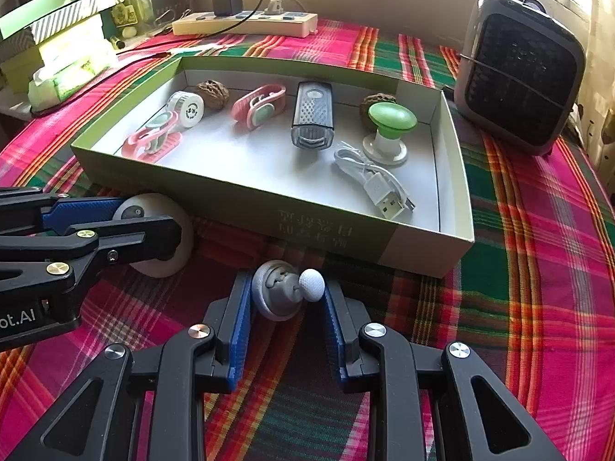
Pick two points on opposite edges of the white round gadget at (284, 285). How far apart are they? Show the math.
Actual size ≈ 2.3 cm
Edge pixels: (269, 261), (299, 308)
Size in the image = √((299 − 269)² + (308 − 261)²) = 56 px
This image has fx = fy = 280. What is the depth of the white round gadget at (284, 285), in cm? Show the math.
Distance from the camera = focal length × actual size / size in the image = 280 × 2.3 / 56 = 11.5 cm
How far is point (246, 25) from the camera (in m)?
0.376
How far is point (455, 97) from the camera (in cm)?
22.0
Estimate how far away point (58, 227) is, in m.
0.106
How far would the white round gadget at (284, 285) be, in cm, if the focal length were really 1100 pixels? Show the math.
Distance from the camera = focal length × actual size / size in the image = 1100 × 2.3 / 56 = 45.2 cm
